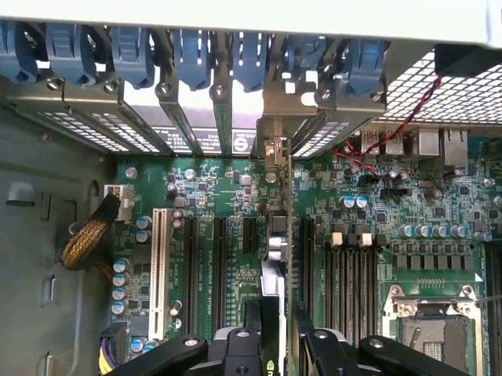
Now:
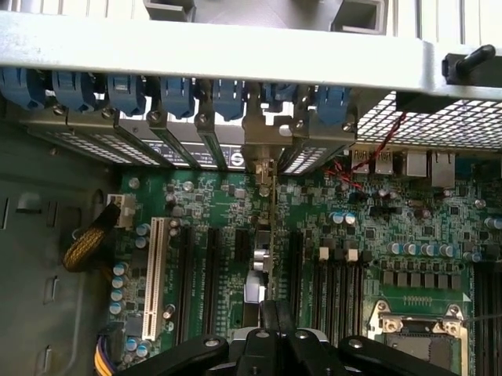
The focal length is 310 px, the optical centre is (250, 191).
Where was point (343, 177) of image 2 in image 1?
[354, 159]
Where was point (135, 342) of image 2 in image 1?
[140, 343]
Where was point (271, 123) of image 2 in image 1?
[293, 91]
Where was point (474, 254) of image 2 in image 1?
[485, 234]
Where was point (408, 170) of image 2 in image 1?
[420, 149]
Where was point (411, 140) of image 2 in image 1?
[425, 117]
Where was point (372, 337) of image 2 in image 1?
[387, 323]
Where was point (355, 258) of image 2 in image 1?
[369, 243]
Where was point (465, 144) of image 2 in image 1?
[479, 120]
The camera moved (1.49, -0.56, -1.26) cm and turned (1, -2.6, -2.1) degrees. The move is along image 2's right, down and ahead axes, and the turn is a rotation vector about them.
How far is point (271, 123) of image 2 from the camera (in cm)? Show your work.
Same point in image 1: (293, 91)
Lens distortion: small
Without the rotation = (293, 91) rotated by (-1, 2.6, 2.1) degrees = (311, 98)
Parallax in x = 311 - 271 = 40 px
Pixels from centre = 311 - 250 = 61 px
Depth = (focal length * move right - pixels from centre * move ahead) / parallax = (310 * 1.49 - 61 * (-1.26)) / 40 = (461.9 - (-76.86)) / 40 = 538.76 / 40 = 13.5 cm
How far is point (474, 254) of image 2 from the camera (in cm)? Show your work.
Same point in image 1: (485, 234)
Lens distortion: small
Without the rotation = (485, 234) rotated by (-1, 2.6, 2.1) degrees = (507, 250)
Parallax in x = 507 - 474 = 33 px
Pixels from centre = 507 - 250 = 257 px
Depth = (focal length * move right - pixels from centre * move ahead) / parallax = (310 * 1.49 - 257 * (-1.26)) / 33 = (461.9 - (-323.82)) / 33 = 785.72 / 33 = 23.8 cm
